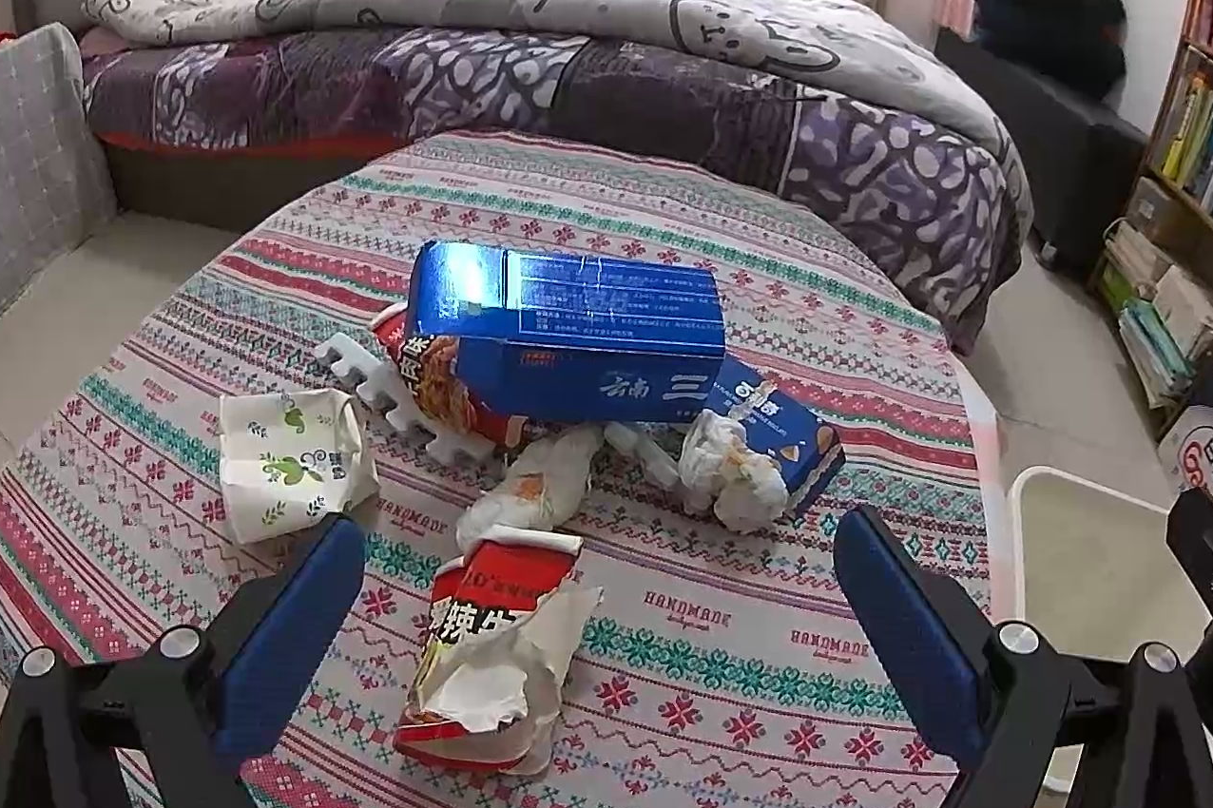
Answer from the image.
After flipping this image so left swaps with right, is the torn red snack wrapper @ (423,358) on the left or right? right
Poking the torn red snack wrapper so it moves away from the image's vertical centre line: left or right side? right
